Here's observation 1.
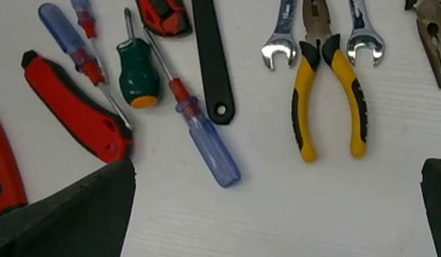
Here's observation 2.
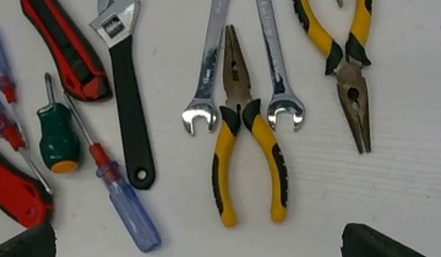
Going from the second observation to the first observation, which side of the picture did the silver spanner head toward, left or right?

right

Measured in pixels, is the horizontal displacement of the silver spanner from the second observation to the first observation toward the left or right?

right

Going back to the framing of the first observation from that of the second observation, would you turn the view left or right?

left

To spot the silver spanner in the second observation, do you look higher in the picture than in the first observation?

no

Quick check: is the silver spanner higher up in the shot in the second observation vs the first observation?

no

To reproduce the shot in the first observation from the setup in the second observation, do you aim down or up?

down

